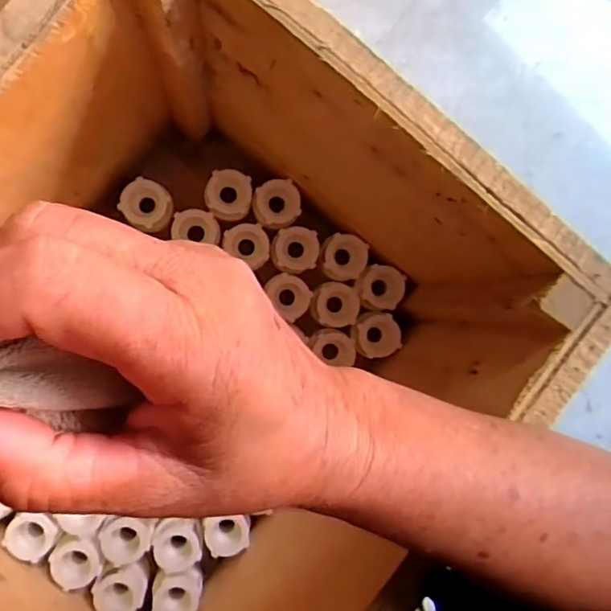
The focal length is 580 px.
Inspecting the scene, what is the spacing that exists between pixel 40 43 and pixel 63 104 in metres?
0.060

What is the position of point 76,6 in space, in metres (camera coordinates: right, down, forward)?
(-0.100, -0.131, 0.253)

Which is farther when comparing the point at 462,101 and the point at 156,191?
the point at 462,101

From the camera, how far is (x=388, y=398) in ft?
0.693

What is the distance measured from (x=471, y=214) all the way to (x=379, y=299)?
8.74 inches

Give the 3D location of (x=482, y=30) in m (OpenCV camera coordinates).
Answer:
(0.176, -0.272, 0.572)

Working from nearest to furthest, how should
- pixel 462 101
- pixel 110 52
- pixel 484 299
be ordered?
pixel 110 52
pixel 484 299
pixel 462 101

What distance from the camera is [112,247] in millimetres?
141

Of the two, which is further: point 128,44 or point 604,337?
point 128,44

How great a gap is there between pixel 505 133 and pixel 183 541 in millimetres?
493

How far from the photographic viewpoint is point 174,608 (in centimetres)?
47.1

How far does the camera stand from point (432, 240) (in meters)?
0.431

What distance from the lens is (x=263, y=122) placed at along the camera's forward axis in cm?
41.0

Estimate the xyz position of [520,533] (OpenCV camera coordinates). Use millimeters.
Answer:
(81, 86, 218)

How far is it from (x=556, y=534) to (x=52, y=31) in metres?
0.293

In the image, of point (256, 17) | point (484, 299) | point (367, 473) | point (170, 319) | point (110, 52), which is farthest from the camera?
point (484, 299)

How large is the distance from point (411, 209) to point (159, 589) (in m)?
0.362

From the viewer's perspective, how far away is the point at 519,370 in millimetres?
304

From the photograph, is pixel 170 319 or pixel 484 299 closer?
pixel 170 319

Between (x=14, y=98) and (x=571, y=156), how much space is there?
535 mm

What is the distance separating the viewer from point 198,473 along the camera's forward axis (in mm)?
150

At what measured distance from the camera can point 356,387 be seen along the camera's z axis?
0.207 m

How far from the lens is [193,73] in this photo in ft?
1.213
